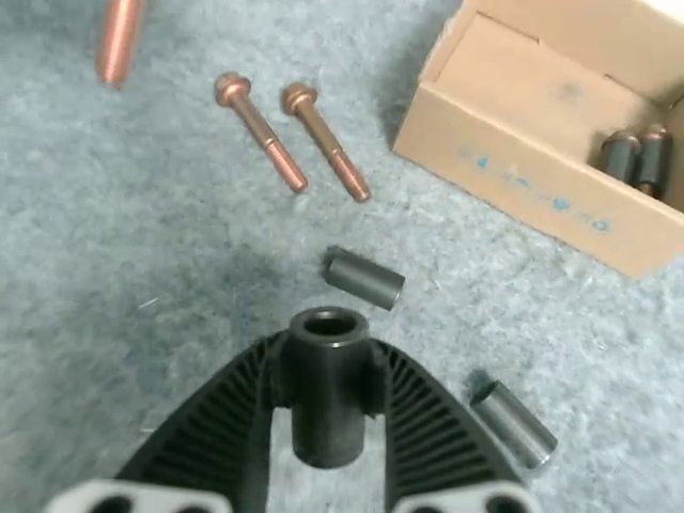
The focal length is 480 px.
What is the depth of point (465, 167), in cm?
25.4
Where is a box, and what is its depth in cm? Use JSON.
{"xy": [528, 82], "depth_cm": 31.7}
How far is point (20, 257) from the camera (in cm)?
20.8
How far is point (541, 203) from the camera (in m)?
0.249
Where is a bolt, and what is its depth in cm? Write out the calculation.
Pixel: (233, 88)
Endpoints: (220, 76), (302, 173)
Apparent span = sqrt((302 - 220)^2 + (173 - 76)^2) = 127 px
True span: about 6.9 cm
Depth = focal length * true span / apparent span = 480 * 6.9 / 127 = 26.1 cm
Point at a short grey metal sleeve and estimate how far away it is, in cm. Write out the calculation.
Pixel: (528, 438)
Endpoints: (500, 438), (528, 412)
Apparent span = sqrt((528 - 500)^2 + (438 - 412)^2) = 38 px
True span: about 1.6 cm
Depth = focal length * true span / apparent span = 480 * 1.6 / 38 = 20.2 cm
